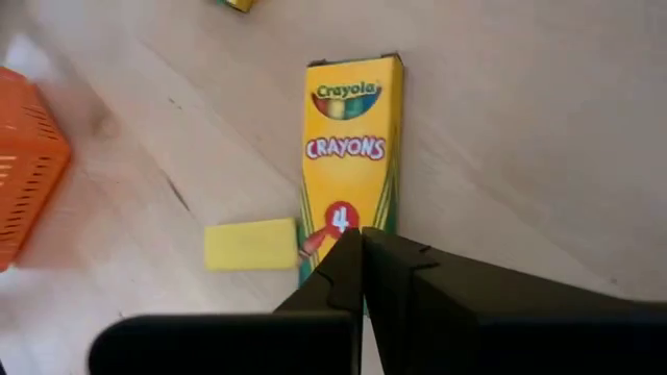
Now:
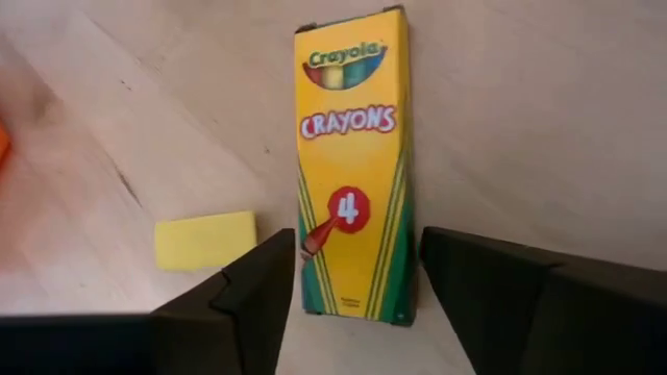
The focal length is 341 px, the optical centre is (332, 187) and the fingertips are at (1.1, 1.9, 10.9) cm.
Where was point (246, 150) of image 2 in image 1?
[285, 164]
